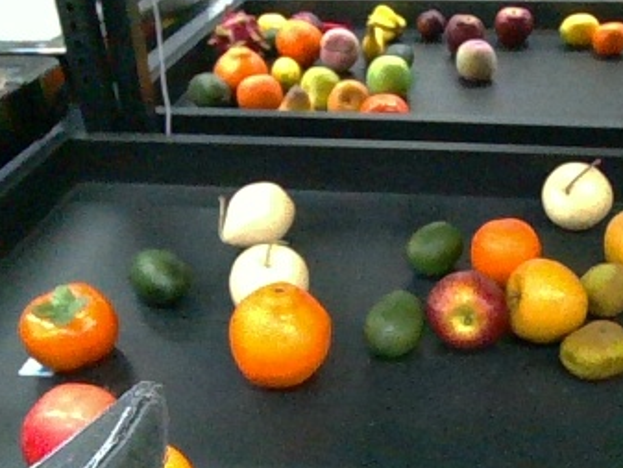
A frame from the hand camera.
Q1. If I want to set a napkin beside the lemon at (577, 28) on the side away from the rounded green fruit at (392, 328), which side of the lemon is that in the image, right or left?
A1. Right.

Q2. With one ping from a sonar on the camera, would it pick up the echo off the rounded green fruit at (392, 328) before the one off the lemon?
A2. Yes.

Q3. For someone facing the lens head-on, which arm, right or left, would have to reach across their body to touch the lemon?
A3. Right.

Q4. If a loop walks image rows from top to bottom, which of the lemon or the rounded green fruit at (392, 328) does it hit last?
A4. The rounded green fruit.

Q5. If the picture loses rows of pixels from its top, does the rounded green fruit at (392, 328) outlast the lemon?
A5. Yes.

